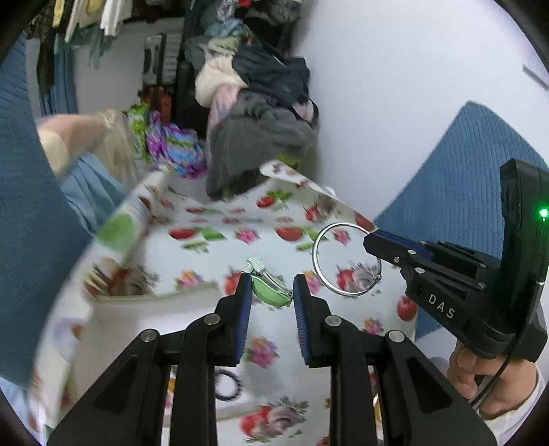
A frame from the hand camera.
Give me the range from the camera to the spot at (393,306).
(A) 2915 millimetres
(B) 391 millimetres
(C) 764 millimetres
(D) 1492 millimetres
B
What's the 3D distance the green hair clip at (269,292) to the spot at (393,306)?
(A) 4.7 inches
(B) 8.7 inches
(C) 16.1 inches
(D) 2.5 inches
C
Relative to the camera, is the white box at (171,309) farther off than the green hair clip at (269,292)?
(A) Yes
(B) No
A
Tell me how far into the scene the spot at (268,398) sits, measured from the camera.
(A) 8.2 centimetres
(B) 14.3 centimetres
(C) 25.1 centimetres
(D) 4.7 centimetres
C
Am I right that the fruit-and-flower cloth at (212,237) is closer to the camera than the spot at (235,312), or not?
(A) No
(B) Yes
A
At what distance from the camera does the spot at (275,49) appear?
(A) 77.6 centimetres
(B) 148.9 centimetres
A
